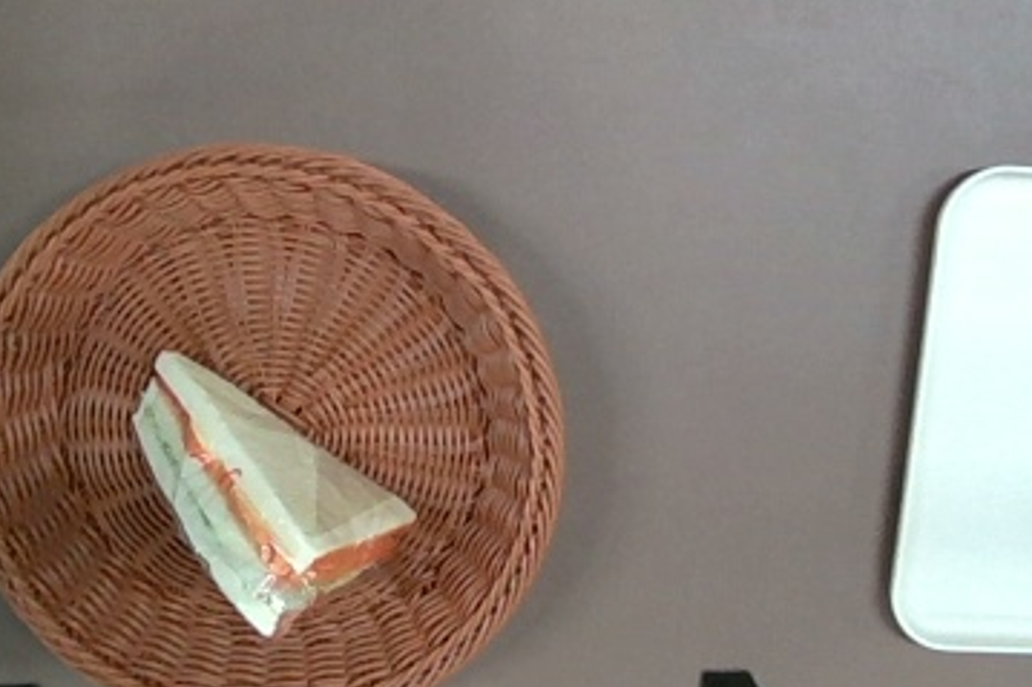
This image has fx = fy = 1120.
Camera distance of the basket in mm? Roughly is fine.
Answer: 562 millimeters
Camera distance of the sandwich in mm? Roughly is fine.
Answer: 485 millimeters
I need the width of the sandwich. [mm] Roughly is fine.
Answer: 78 millimeters
